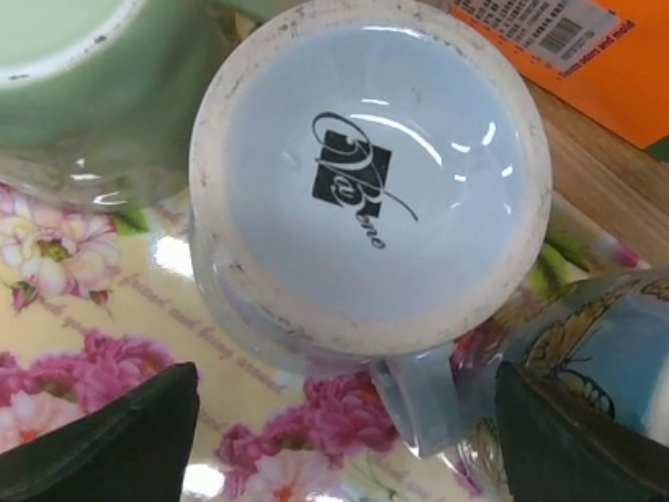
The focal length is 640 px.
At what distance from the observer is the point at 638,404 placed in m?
0.106

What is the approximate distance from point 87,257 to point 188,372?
7.7cm

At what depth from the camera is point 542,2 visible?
0.167m

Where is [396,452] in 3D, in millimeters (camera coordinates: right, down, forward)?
(20, 66, 206)

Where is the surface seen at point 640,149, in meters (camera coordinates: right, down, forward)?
(0.100, -0.033, 0.210)

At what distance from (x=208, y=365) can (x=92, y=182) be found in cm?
6.9

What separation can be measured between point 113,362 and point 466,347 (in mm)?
112

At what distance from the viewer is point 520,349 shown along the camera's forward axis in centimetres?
16.4

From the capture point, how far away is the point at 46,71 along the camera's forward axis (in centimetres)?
11.7

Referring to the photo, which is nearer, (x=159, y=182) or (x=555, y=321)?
(x=555, y=321)

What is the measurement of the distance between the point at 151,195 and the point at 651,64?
14.3 cm

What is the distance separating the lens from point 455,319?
0.376 ft

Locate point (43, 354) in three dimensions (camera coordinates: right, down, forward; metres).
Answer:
(-0.090, 0.032, 0.197)

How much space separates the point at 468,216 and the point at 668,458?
0.052 meters

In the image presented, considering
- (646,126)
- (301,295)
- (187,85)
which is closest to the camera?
(301,295)

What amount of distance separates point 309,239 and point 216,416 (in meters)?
0.105

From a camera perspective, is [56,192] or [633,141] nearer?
[56,192]

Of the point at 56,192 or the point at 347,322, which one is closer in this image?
the point at 347,322

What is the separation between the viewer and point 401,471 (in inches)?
8.10

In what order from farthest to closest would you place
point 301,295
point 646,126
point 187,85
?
point 646,126
point 187,85
point 301,295

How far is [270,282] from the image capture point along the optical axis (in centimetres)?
11.3

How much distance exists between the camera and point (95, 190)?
0.173 meters

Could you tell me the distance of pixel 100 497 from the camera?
0.092 meters
